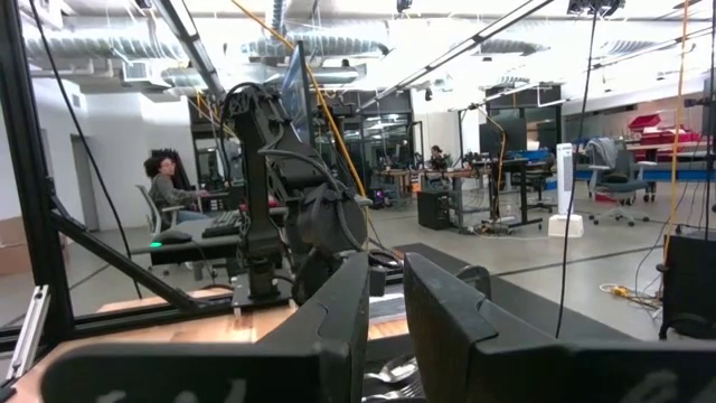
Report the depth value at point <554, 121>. Its depth is about 208.3 in.
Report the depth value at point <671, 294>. Its depth is about 73.0 in.
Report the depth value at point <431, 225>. Its depth is about 185.5 in.
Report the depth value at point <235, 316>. Its depth is about 28.0 in.
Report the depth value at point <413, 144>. Its depth is about 215.1 in.
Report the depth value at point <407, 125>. Its depth is about 215.6 in.
